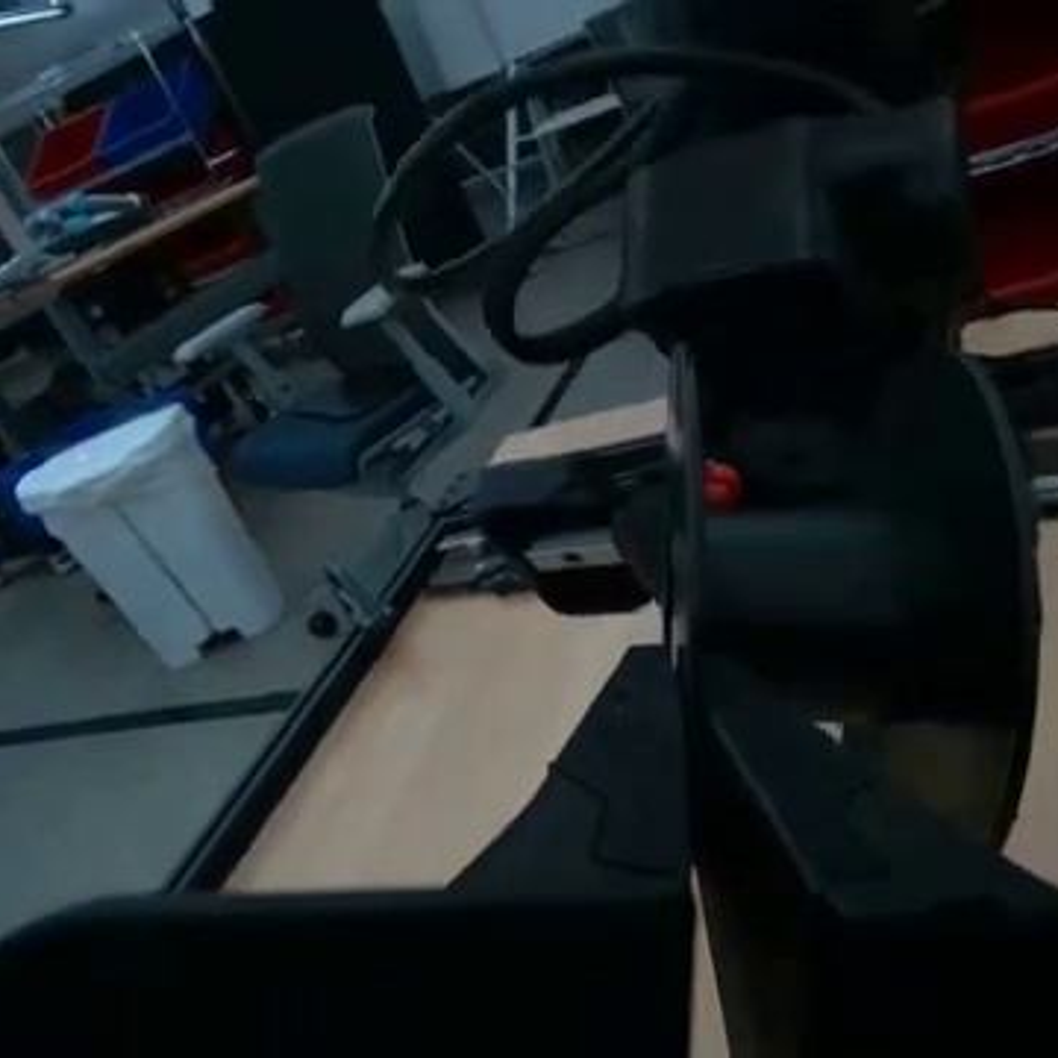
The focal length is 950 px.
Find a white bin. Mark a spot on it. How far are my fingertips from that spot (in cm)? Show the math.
Where the fingertips would meet: pixel (702, 703), depth: about 11.0 cm
White bin: pixel (127, 498), depth: about 228.7 cm
Ahead = object depth - fingertip depth = 228.7 - 11.0 = 217.7 cm
Right of the fingertips: about -118.6 cm
Down from the fingertips: about -11.3 cm
Total distance = sqrt(ahead^2 + right^2 + down^2) = sqrt(217.7^2 + (-118.6)^2 + (-11.3)^2) = 248.2 cm
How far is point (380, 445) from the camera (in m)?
2.039
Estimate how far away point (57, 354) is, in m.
3.404
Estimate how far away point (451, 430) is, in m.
2.143
